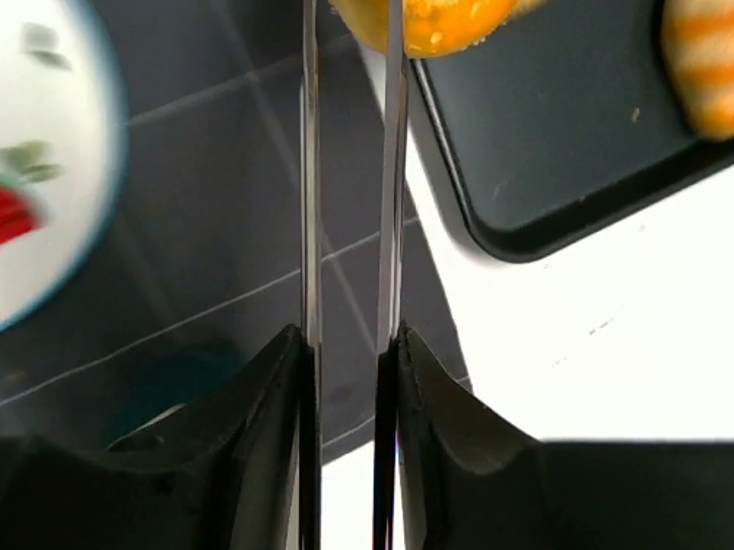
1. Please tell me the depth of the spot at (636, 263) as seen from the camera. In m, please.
Looks like 0.368m.
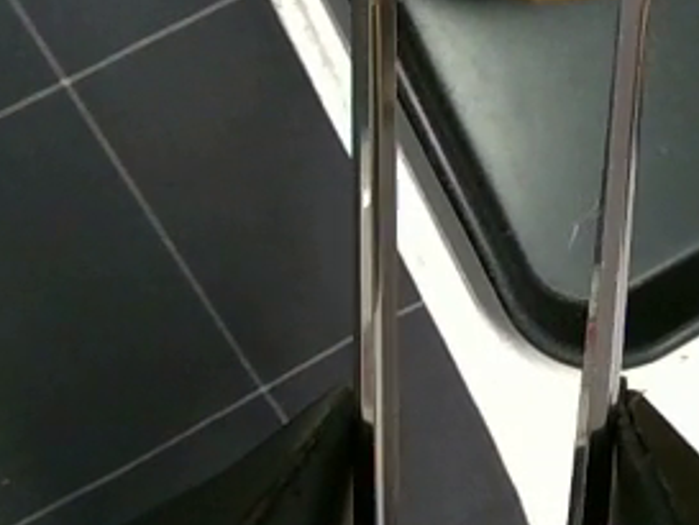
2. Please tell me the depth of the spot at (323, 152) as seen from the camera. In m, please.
Looks like 0.287m.
